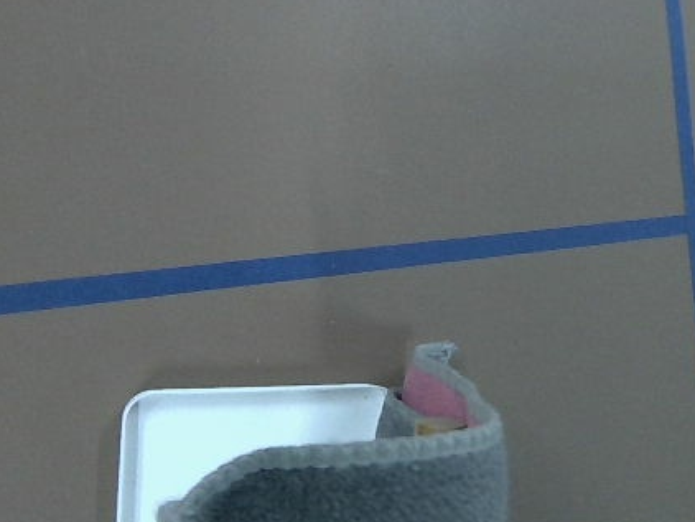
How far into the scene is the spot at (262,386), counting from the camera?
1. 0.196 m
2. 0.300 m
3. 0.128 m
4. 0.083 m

2

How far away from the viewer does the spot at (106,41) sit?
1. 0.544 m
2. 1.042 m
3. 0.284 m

3

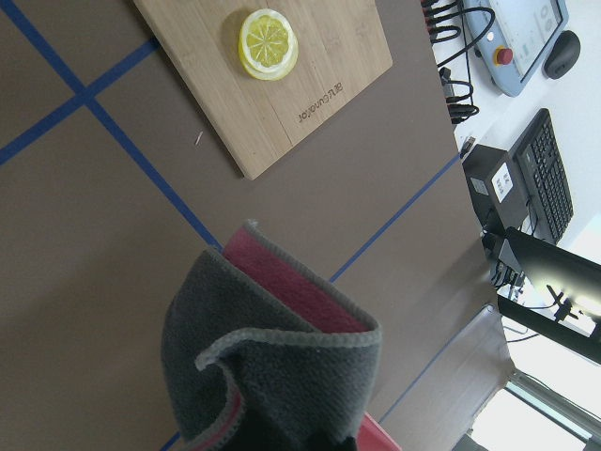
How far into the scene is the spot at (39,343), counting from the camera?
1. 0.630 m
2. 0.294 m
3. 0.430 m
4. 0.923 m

3

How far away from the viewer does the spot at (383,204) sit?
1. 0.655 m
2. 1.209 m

1

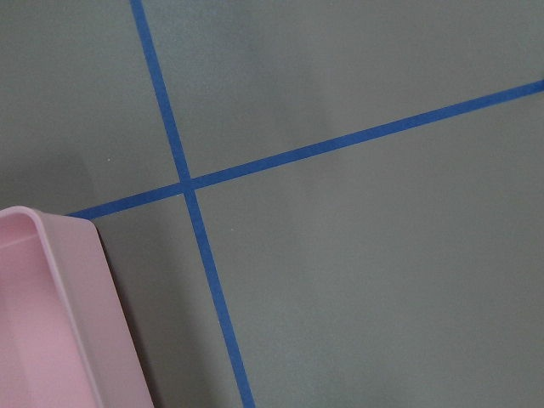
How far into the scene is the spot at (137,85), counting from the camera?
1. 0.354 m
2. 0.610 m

1

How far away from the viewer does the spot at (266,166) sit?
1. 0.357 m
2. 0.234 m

1

